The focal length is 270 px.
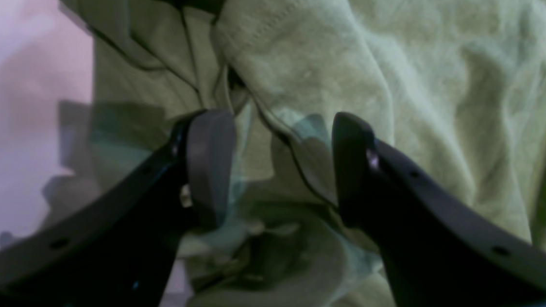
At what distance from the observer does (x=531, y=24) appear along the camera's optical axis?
0.484ft

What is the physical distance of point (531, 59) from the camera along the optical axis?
0.482 ft

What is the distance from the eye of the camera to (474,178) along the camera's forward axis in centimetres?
15.3

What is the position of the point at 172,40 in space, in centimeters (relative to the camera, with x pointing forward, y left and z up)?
(11.1, 4.2, 4.7)

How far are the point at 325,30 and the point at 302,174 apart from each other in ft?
0.201

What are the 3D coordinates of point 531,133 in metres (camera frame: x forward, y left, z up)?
(0.180, -0.181, 0.014)

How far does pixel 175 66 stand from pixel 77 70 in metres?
0.049

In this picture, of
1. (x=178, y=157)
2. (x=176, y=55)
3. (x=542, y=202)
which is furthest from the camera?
(x=542, y=202)

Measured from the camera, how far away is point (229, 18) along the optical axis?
10.0 cm

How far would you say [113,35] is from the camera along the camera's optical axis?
0.350 feet

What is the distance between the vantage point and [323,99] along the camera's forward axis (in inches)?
4.42

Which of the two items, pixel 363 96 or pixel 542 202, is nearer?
pixel 363 96

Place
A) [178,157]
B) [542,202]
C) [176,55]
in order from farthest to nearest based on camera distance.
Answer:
[542,202]
[176,55]
[178,157]

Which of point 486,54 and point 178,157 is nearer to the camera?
point 178,157

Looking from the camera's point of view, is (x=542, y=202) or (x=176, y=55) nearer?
(x=176, y=55)

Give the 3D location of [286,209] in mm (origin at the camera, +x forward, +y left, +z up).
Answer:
(128, -6, -27)

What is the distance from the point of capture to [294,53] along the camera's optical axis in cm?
10.6

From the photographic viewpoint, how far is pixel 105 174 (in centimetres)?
12.4

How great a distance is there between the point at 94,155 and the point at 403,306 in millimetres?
137

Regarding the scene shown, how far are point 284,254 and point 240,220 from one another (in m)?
0.027

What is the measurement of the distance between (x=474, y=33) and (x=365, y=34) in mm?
68

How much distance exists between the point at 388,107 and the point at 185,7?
3.83 inches

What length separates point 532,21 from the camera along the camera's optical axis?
0.485ft
